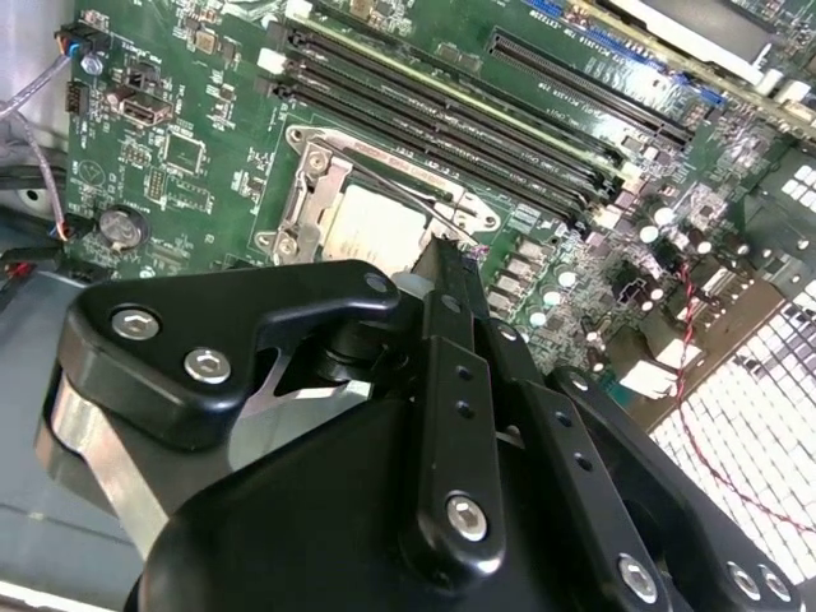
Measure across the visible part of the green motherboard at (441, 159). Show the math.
Actual size ≈ 29.8 cm
Edge pixels: (73, 81), (739, 223)
Apparent size = sqrt((739 - 73)^2 + (223 - 81)^2) = 681 px
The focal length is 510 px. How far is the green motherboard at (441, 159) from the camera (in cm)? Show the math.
Distance = focal length * actual size / apparent size = 510 * 29.8 / 681 = 22.3 cm
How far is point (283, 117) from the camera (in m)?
0.215
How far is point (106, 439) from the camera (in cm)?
7.0
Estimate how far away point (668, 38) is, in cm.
12.9
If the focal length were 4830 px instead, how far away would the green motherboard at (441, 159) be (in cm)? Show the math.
Distance = focal length * actual size / apparent size = 4830 * 29.8 / 681 = 211.4 cm
